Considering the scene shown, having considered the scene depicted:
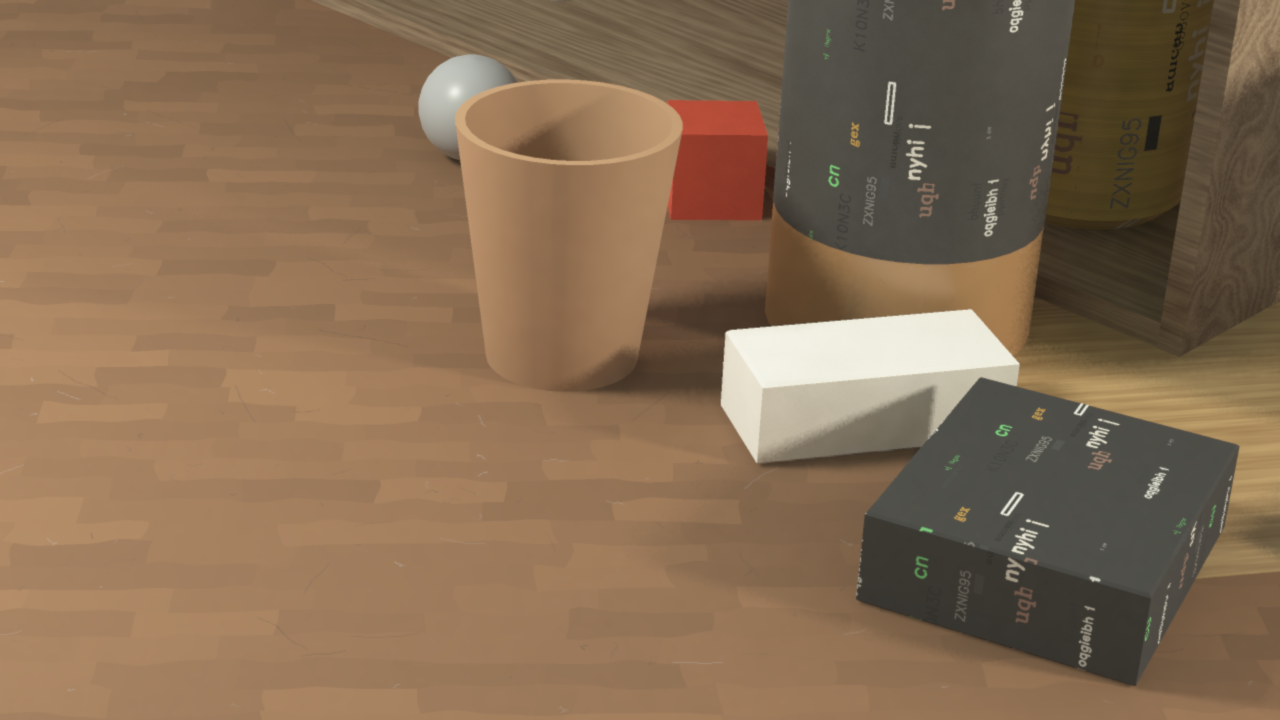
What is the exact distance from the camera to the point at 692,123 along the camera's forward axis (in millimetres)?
828

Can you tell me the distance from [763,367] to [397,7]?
15.02 inches

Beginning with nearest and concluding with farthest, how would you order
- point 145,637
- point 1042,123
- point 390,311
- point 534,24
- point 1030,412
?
point 145,637 < point 1030,412 < point 1042,123 < point 390,311 < point 534,24

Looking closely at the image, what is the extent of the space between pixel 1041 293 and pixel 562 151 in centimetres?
17.5

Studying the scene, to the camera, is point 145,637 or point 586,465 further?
point 586,465

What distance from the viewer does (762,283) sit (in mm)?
790

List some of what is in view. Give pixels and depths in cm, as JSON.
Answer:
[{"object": "cup", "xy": [565, 224], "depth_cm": 68.0}]

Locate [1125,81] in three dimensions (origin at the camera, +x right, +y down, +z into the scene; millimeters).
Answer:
(165, -95, 788)

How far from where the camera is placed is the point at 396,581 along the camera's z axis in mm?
618

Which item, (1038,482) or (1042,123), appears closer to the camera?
(1038,482)

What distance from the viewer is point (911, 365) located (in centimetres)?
68.1

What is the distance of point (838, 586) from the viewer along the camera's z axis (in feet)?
2.050

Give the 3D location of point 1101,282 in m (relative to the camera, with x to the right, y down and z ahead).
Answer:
(0.156, -0.026, 0.781)

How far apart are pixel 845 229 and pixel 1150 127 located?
0.145m

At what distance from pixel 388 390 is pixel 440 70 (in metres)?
0.186

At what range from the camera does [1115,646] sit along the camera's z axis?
58.6 cm

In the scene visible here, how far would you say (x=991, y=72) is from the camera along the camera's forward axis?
687 millimetres

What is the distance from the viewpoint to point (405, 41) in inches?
38.77
